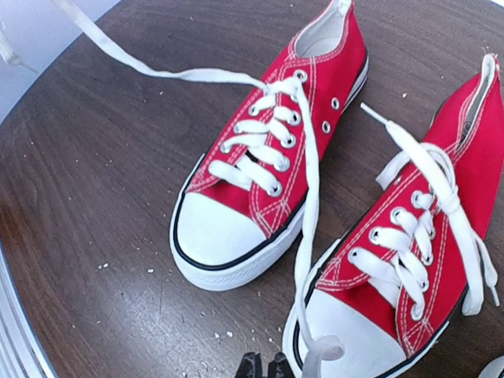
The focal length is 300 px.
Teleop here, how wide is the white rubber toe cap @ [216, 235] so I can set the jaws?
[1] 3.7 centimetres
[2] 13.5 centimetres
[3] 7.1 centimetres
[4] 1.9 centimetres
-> [1] 3.7 centimetres
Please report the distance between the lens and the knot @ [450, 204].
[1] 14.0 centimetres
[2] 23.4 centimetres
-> [1] 14.0 centimetres
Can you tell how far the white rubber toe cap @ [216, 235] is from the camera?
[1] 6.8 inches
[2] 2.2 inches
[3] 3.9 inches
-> [1] 6.8 inches
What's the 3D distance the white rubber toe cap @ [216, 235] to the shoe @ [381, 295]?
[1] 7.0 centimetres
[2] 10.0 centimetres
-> [2] 10.0 centimetres
